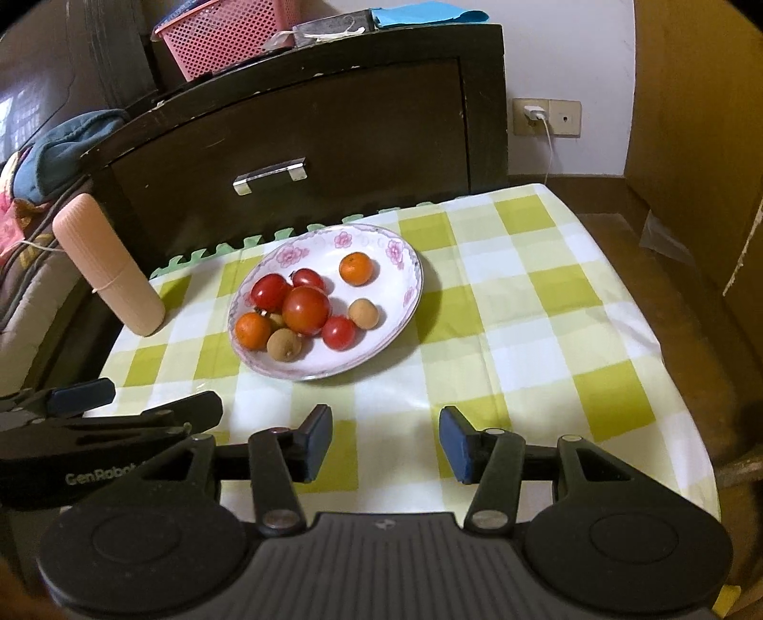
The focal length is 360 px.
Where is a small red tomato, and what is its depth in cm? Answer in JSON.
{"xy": [337, 332], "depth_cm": 28.7}
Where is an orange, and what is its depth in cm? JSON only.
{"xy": [252, 330], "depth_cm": 28.4}
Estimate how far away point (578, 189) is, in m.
0.769
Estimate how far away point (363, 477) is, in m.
0.237
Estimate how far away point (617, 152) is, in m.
0.686
